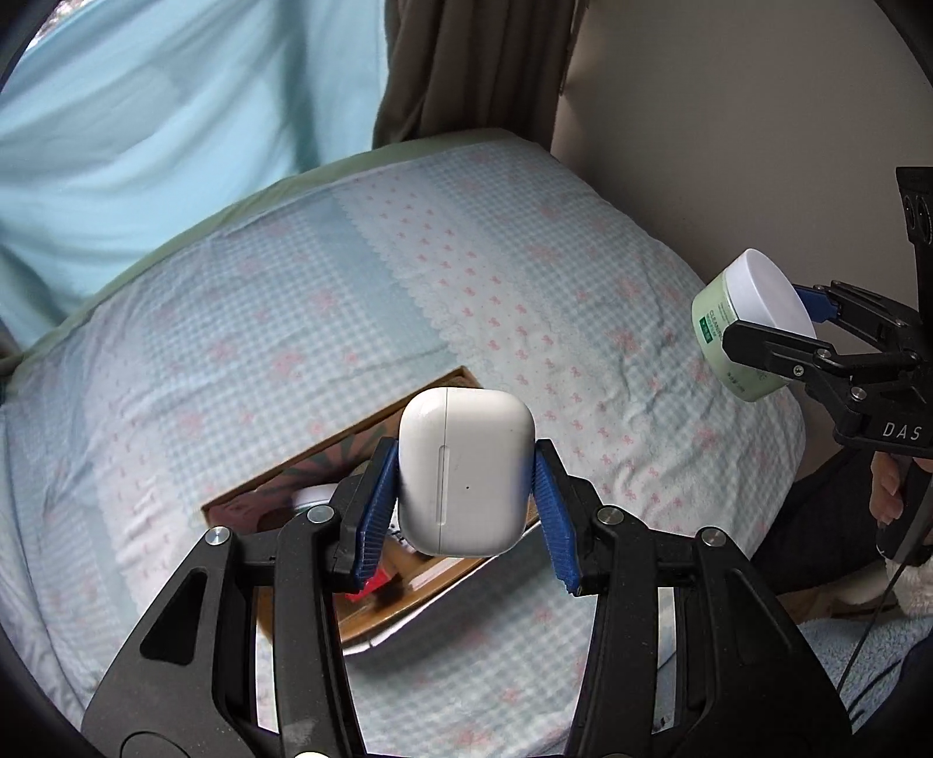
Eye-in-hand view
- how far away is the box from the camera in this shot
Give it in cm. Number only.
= 30.9
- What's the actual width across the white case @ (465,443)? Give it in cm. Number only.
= 3.9
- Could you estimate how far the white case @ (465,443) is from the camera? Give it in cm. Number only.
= 10.0
